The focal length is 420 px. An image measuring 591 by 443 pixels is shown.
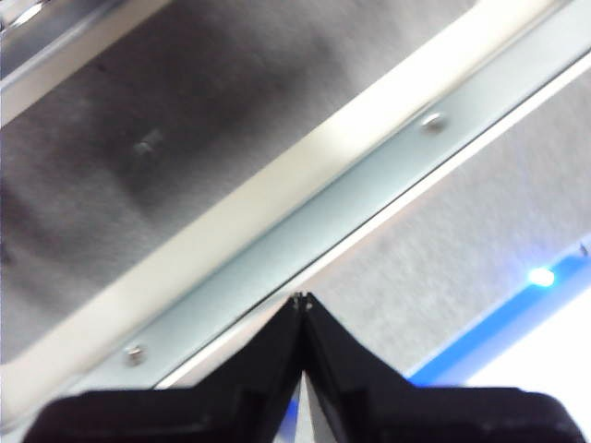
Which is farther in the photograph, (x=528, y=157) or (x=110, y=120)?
(x=528, y=157)

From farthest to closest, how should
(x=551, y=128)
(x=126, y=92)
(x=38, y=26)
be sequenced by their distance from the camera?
(x=551, y=128), (x=126, y=92), (x=38, y=26)

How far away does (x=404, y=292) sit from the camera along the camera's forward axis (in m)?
0.261

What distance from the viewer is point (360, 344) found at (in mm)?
95

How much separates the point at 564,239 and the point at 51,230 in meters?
0.309

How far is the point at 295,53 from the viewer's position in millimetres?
236

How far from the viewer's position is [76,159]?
23.4cm

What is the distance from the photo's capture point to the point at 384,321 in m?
0.263

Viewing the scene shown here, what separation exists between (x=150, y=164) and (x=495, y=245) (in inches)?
8.35

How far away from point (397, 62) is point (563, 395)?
9.59 inches

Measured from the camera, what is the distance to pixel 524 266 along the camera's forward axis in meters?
0.266

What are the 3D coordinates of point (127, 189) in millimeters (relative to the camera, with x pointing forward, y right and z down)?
(239, -99, -18)

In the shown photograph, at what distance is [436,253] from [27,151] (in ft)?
0.796

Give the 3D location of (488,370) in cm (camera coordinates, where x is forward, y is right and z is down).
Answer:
(27.4, 12.1, 9.7)

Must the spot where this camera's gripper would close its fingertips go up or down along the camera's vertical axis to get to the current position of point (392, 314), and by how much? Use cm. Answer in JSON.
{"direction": "down", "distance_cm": 2.8}

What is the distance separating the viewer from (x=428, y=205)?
254mm

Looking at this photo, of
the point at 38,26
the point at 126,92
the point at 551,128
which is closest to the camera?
the point at 38,26

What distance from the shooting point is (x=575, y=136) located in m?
0.257

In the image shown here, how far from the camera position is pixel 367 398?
56mm

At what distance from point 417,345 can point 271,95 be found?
0.584 ft

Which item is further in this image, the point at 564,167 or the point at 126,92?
the point at 564,167

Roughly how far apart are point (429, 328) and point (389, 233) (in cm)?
6.7

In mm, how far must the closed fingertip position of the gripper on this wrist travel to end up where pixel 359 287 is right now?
139

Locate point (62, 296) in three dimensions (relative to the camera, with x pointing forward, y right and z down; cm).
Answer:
(24.3, -13.8, 4.3)

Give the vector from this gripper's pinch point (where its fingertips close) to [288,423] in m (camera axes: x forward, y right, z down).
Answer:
(-0.024, -0.004, 0.018)

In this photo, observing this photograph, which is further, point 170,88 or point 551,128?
point 551,128

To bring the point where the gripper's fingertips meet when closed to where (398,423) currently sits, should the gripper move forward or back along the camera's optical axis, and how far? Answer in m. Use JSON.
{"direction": "back", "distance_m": 0.072}
